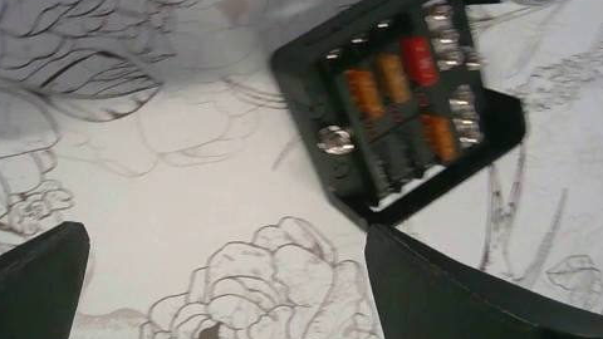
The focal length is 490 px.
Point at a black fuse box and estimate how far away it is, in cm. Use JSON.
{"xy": [397, 116], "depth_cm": 20.2}
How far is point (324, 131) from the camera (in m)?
0.205
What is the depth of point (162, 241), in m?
0.216
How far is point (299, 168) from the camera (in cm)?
22.5
